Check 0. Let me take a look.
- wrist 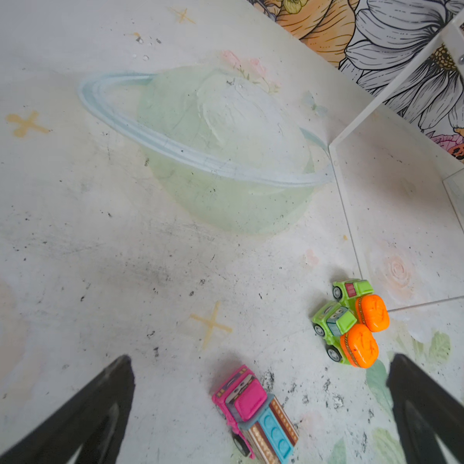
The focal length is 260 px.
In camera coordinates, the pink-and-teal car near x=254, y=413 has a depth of 15.5 cm.
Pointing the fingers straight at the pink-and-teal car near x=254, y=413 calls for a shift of 0.4 cm left and 7.7 cm down.
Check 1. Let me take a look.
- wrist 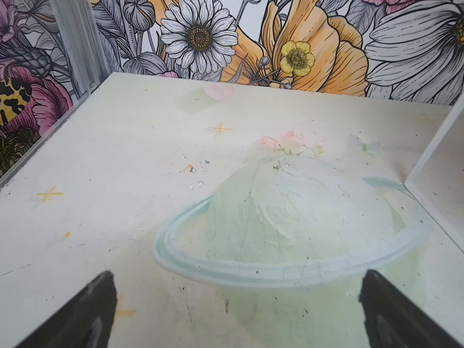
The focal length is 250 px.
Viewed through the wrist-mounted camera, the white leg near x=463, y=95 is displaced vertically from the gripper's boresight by 2.6 cm up.
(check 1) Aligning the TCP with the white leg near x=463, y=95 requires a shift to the right.
